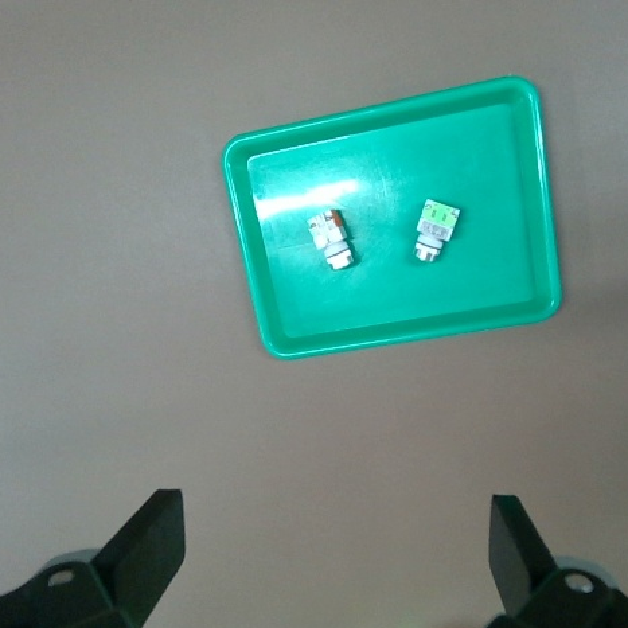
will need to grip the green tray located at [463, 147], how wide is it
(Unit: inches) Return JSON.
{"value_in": 13.1}
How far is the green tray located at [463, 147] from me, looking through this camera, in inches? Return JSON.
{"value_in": 21.9}
